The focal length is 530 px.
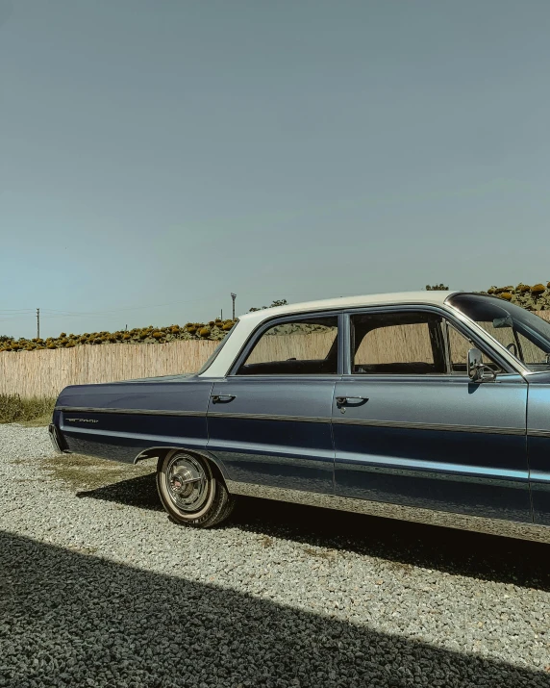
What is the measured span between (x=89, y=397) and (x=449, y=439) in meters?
3.29

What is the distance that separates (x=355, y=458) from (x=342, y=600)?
844mm

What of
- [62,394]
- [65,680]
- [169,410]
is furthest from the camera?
[62,394]

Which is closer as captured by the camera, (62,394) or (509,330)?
(509,330)

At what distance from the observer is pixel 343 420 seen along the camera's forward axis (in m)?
3.49

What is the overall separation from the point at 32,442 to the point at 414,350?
26.8 ft

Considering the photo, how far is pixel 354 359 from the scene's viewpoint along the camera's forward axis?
3697 mm

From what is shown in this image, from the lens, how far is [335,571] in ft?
11.7

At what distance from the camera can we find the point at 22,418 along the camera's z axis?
14.2 metres

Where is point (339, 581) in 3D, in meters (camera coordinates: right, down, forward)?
(0.42, 1.52, 3.39)

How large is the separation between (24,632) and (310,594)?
1615mm

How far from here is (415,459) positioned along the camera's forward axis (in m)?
3.22

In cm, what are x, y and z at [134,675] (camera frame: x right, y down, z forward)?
(-65, 154, 245)

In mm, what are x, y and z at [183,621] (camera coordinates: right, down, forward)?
(-511, 1542, 2947)

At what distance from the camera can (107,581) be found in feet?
11.4

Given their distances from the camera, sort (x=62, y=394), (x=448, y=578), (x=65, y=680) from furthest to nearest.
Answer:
(x=62, y=394) > (x=448, y=578) > (x=65, y=680)

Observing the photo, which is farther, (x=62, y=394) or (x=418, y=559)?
(x=62, y=394)

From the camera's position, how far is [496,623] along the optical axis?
2.84m

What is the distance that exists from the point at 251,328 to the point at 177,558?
5.84ft

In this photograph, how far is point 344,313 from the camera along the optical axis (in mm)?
3773

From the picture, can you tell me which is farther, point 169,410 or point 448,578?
point 169,410

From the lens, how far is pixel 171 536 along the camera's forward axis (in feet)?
14.1

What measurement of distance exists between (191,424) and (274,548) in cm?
114
